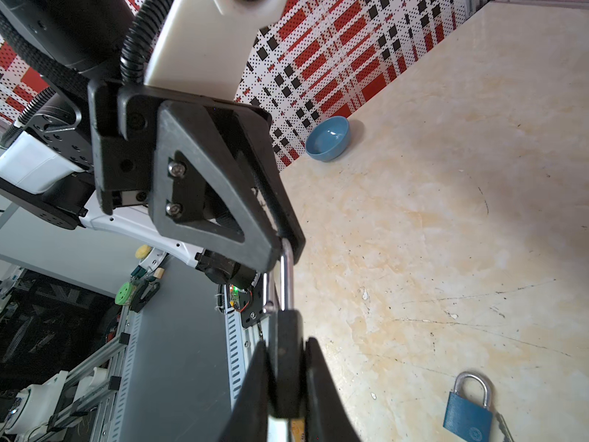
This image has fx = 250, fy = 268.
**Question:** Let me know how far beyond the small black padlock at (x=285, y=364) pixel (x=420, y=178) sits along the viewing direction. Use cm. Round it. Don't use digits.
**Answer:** Thirty-eight centimetres.

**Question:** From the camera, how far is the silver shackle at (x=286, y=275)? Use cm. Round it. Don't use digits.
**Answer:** Nine centimetres.

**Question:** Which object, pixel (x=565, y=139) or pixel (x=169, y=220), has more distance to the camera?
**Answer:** Pixel (x=565, y=139).

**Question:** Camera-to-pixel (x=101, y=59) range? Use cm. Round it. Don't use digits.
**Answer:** Fourteen centimetres.

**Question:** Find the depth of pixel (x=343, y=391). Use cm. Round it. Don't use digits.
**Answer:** Thirty-six centimetres.

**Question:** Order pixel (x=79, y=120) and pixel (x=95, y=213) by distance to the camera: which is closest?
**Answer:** Pixel (x=79, y=120).

